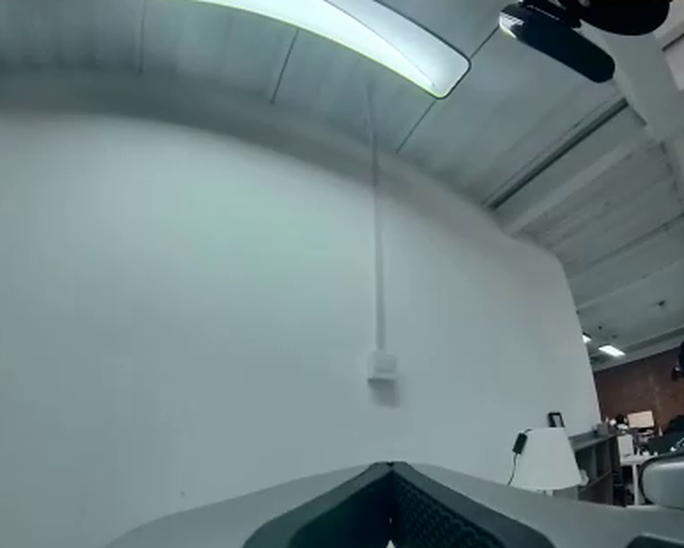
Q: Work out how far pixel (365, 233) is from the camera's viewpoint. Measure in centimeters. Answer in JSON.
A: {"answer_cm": 107}
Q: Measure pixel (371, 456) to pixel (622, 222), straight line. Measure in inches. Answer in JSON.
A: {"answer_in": 101}
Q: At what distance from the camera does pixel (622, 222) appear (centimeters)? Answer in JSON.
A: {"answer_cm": 151}
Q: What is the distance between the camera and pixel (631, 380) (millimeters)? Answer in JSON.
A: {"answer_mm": 2533}
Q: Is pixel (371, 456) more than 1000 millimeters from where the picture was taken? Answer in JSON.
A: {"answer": false}
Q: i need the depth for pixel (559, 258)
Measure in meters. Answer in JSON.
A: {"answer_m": 1.97}
